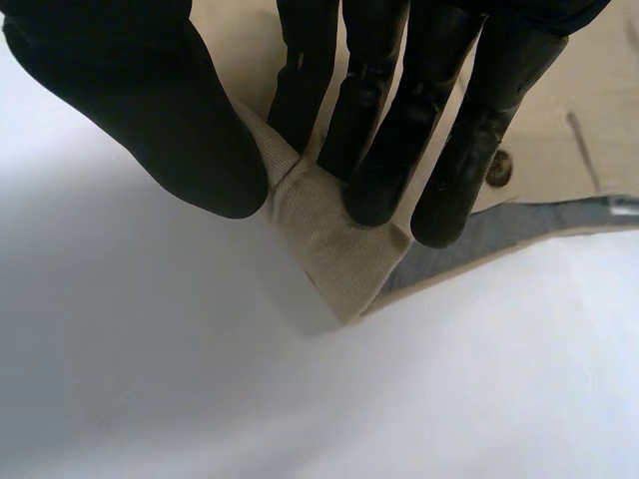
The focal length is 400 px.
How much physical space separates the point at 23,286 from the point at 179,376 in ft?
0.241

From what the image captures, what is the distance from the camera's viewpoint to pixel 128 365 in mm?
161

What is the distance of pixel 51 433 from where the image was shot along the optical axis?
0.508 feet

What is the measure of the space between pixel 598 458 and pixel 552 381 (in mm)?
48

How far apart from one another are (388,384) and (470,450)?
2.09 inches

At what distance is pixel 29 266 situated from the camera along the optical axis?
0.527 ft

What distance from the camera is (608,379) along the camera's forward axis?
0.715 ft

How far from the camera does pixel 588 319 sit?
22.2 centimetres

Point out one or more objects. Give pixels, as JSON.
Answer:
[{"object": "shorts", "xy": [334, 244]}, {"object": "waistband button", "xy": [498, 169]}]

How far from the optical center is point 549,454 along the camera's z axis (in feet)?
0.649

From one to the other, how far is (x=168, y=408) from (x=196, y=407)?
11mm

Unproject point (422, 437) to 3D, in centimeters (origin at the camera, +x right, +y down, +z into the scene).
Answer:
(5.0, 9.4, 18.2)

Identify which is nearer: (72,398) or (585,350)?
(72,398)

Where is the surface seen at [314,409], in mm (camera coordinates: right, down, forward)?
(-1, 76, 172)

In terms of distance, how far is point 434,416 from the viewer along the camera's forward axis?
0.185 metres

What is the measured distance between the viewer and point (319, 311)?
7.08 inches
